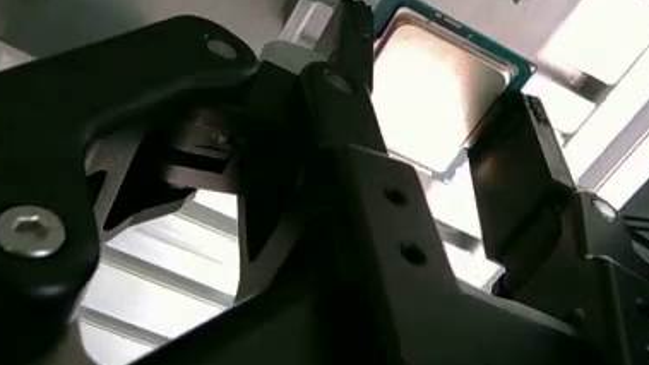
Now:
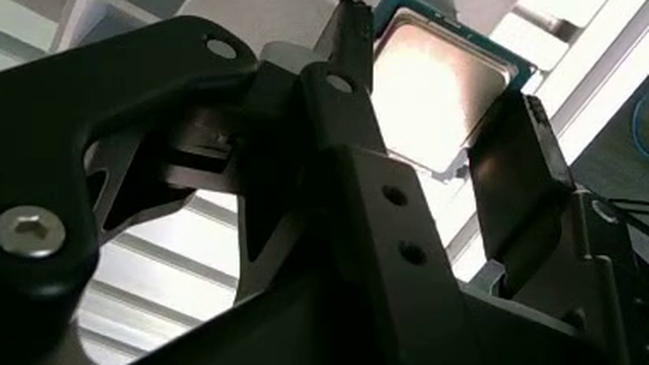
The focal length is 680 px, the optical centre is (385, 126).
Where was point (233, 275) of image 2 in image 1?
hidden
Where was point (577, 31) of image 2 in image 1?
[605, 89]
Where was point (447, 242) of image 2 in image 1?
hidden
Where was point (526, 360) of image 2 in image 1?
on the gripper
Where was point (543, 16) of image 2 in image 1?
[565, 69]
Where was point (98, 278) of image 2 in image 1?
hidden
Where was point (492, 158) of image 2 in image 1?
on the gripper
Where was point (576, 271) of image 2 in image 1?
on the gripper
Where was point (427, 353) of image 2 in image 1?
on the gripper
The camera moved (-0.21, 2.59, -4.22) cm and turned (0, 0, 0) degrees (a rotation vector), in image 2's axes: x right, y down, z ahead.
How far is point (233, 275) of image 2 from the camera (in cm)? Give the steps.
Same point in image 1: hidden, so can't triangulate
Depth by eye ≈ 35.3 cm
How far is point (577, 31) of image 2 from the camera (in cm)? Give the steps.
Same point in image 1: (605, 89)
Lens distortion: small
With the camera's turn undone = (605, 89) rotated by (0, 0, 0) degrees = (605, 89)
Shift in y = 89 - 31 = 58 px
Pixels from centre = 89 - 126 = -37 px
Depth = (focal length × move down - pixels from centre × move ahead) / shift = (680 × 2.59 - (-37) × (-4.22)) / 58 = (1761.2 - 156.14) / 58 = 1605.06 / 58 = 27.7 cm
